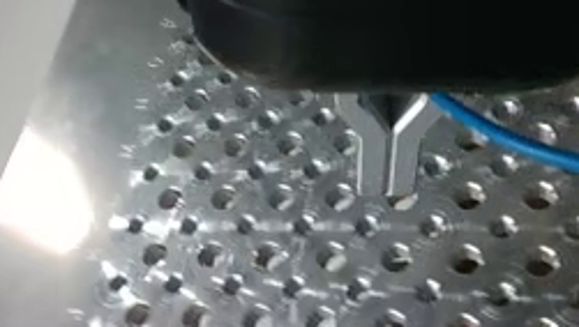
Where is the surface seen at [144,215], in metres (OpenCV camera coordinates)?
(-0.049, 0.017, 0.242)

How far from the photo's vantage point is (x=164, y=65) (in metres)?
0.273

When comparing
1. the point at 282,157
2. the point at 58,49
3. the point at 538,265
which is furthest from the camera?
the point at 58,49

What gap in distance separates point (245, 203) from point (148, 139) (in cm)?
5.0

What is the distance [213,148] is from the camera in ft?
0.807

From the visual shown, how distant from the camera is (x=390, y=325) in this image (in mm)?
196

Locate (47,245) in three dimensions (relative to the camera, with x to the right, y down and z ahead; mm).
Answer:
(-83, 28, 248)

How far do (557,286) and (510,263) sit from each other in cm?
1.3

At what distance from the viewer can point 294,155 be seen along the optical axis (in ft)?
0.767

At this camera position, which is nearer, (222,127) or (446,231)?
(446,231)

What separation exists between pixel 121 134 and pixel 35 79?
63 mm

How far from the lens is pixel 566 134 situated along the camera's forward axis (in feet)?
0.671

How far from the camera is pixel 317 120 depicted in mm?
240

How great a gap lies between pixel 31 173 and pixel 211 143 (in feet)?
0.234

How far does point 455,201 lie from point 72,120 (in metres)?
0.151

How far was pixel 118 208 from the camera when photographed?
246 mm

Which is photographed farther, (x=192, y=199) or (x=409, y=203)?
(x=192, y=199)

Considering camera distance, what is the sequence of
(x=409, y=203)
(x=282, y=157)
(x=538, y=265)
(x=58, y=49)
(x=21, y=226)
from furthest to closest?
1. (x=58, y=49)
2. (x=21, y=226)
3. (x=282, y=157)
4. (x=409, y=203)
5. (x=538, y=265)

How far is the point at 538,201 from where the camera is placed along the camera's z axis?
20.1 cm

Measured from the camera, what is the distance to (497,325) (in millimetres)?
186

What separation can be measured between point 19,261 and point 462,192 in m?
0.152

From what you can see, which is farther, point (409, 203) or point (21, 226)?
point (21, 226)

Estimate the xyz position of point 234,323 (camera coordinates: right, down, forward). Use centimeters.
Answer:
(-1.6, 4.8, 21.2)
